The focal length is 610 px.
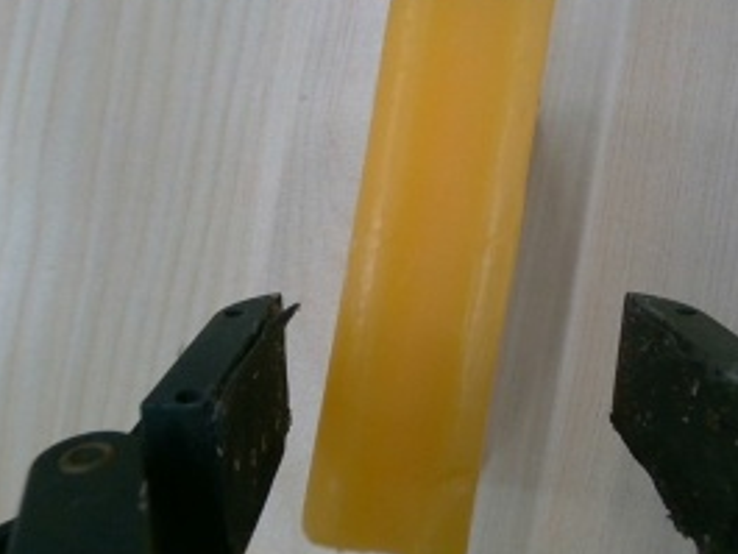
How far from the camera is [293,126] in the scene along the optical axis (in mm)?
180

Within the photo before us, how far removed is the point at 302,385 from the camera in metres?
0.174

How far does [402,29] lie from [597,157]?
80 mm

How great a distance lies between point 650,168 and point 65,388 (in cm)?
18.1

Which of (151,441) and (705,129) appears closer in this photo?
(151,441)

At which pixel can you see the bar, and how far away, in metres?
[427, 238], 0.104 metres

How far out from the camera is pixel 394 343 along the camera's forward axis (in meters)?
0.104

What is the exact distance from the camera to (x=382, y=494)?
103mm

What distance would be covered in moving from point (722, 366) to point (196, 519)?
66 millimetres

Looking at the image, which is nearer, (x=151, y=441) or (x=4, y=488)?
(x=151, y=441)

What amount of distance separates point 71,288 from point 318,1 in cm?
11.4

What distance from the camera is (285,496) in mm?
172

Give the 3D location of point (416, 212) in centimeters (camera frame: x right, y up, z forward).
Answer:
(0.8, 1.1, 10.5)

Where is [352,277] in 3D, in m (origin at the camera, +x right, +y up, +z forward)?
(-0.003, 0.000, 0.108)

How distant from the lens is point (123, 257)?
0.612 ft

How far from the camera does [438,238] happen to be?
104mm

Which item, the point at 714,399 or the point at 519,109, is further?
the point at 519,109

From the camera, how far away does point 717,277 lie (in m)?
0.155
